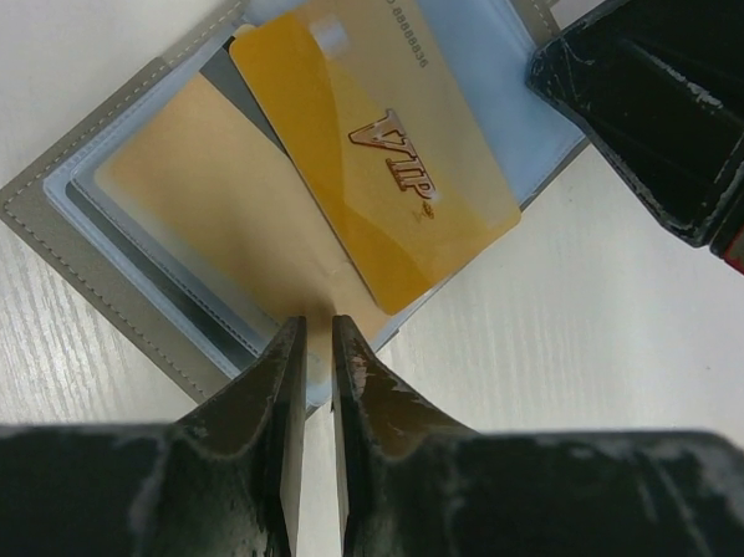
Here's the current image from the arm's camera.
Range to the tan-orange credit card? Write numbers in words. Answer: one hundred forty-six millimetres
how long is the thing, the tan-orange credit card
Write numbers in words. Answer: eighty-five millimetres
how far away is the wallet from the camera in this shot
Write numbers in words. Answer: one hundred forty-nine millimetres
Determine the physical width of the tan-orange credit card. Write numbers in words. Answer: fifty-three millimetres
